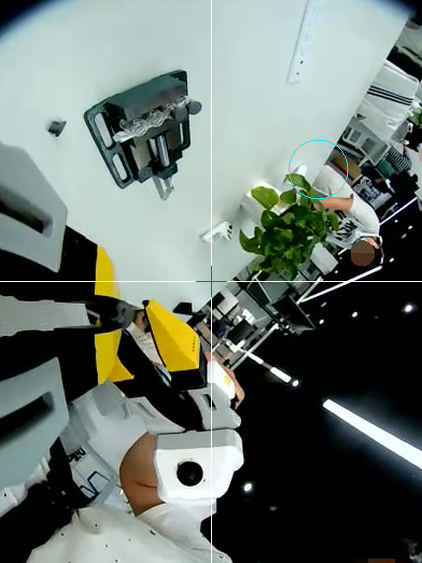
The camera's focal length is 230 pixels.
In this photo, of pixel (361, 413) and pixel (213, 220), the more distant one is pixel (361, 413).
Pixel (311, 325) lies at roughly 1.75m from the camera.
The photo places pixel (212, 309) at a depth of 4.41m.
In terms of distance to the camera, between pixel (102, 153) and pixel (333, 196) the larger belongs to pixel (333, 196).
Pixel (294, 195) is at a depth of 0.62m.
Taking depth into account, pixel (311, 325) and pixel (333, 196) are 1.06m apart.
